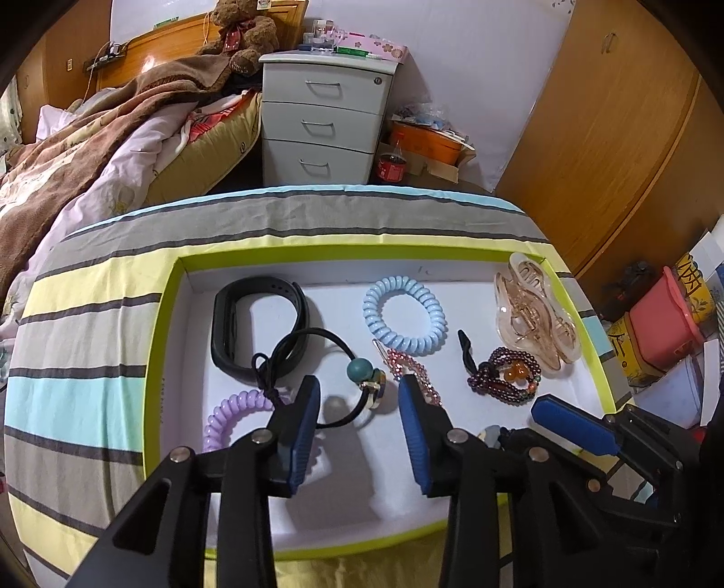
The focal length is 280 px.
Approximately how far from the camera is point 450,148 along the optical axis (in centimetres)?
91.2

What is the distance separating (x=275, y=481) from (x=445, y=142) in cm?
115.0

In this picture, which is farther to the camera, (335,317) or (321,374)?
(335,317)

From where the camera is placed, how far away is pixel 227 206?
0.208 metres

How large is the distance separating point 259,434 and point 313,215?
0.183 m

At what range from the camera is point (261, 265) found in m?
0.154

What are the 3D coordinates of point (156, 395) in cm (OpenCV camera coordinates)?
(-9.2, 3.9, 9.9)

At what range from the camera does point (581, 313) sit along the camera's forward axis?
0.715ft

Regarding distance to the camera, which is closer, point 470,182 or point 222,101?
point 222,101

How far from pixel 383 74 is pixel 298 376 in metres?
0.805

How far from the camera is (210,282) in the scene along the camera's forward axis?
0.152 metres

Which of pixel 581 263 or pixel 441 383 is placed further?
pixel 581 263

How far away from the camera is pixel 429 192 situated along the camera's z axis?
0.271 metres

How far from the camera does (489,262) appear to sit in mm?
192

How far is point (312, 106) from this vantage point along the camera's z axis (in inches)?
25.97

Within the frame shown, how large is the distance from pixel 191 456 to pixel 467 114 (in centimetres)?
137.3

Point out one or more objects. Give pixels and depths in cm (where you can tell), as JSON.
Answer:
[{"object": "lilac coil tie", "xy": [231, 419]}, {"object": "blue coil tie", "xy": [405, 315]}, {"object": "teal bead", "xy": [360, 369], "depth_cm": 13.6}, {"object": "dark bead bracelet", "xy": [502, 378]}, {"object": "striped counter", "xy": [91, 317]}, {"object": "white tray", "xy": [483, 316], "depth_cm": 18.8}]

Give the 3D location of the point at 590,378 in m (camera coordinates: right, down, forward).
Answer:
(0.177, 0.051, 0.151)
